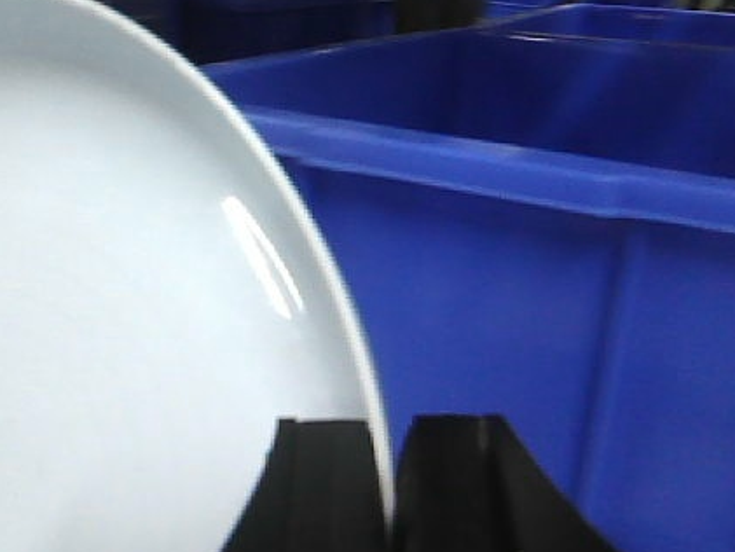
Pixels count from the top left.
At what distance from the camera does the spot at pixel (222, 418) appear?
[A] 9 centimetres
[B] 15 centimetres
[B] 15 centimetres
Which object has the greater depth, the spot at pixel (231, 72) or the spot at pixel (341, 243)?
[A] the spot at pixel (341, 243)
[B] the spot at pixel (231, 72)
[B] the spot at pixel (231, 72)
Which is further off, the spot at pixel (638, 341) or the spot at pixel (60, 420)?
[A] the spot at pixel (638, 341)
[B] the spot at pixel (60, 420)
[A] the spot at pixel (638, 341)
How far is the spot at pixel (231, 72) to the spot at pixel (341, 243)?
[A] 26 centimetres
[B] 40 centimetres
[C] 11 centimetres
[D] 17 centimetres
[D] 17 centimetres
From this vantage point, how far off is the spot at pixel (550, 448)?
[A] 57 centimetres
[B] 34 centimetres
[B] 34 centimetres
